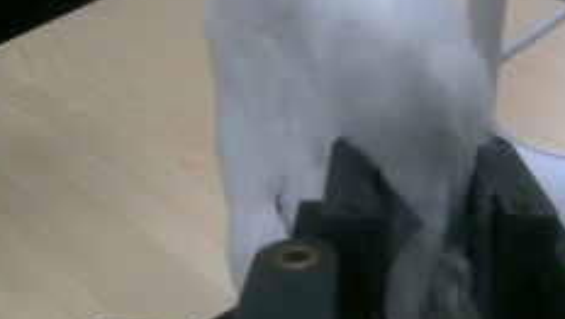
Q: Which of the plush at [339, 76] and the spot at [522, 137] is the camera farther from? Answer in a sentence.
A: Out of the plush at [339, 76] and the spot at [522, 137], the one further from the camera is the spot at [522, 137].
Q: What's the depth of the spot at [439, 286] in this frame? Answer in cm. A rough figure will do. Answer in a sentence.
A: Along the camera's viewing axis, the spot at [439, 286] is 8 centimeters out.
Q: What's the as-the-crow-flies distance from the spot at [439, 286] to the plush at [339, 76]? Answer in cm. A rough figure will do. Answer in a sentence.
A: The direct distance between the spot at [439, 286] and the plush at [339, 76] works out to 4 centimeters.
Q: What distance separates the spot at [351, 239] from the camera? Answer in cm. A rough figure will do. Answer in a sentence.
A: The distance between the lens and the spot at [351, 239] is 7 centimeters.
